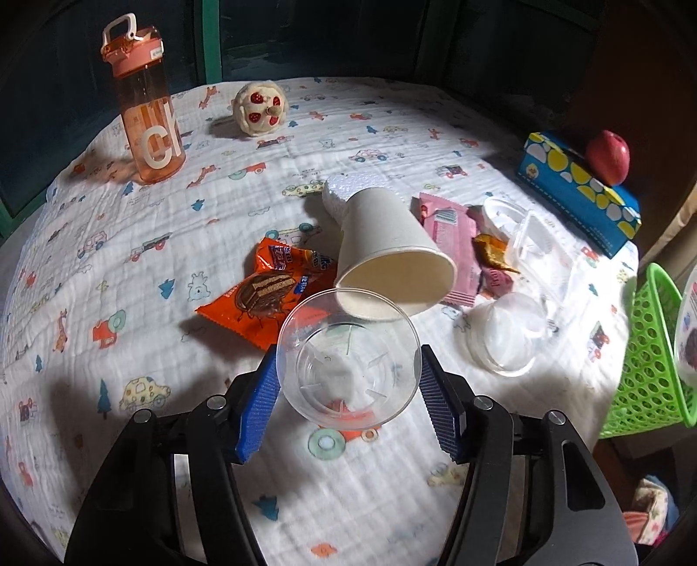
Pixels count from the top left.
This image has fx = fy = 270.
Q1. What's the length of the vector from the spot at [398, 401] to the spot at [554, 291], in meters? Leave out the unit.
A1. 0.214

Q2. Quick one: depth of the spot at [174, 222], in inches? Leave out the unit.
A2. 9.0

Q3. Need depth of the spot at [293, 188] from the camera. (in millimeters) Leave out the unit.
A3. 270

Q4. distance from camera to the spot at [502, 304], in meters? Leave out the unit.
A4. 0.207

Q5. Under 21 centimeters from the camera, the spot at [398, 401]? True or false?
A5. true

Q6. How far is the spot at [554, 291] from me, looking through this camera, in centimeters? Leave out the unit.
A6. 21.3

